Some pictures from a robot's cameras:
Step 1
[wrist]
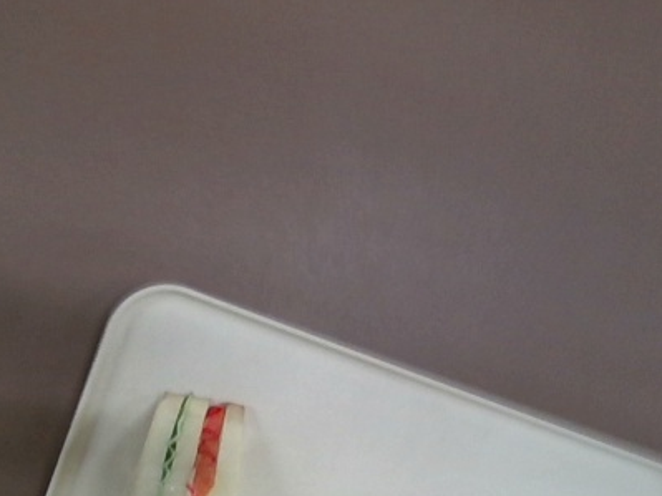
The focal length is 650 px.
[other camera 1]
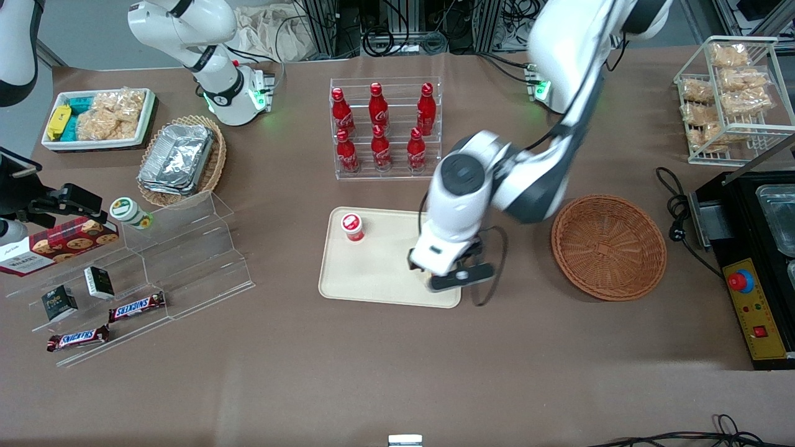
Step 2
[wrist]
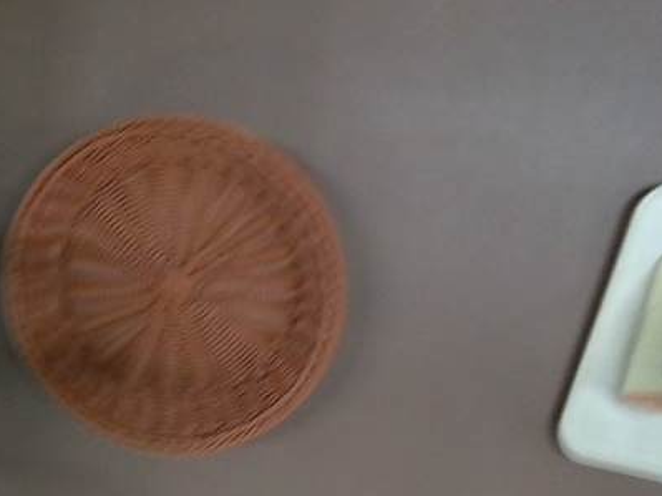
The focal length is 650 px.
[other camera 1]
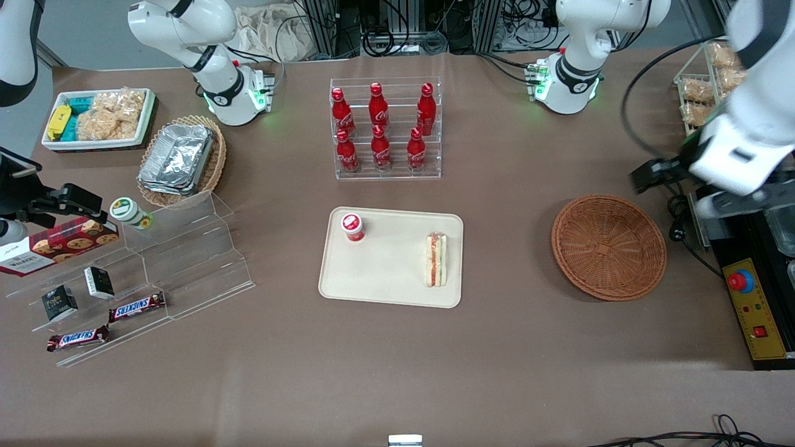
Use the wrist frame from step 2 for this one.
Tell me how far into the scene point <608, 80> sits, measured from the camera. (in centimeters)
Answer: About 59.0 cm
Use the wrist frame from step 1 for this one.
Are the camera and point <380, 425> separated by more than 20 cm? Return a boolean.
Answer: True
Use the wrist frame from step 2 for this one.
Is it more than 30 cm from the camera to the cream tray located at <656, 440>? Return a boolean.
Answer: True
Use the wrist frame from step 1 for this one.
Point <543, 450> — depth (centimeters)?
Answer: About 40.1 cm
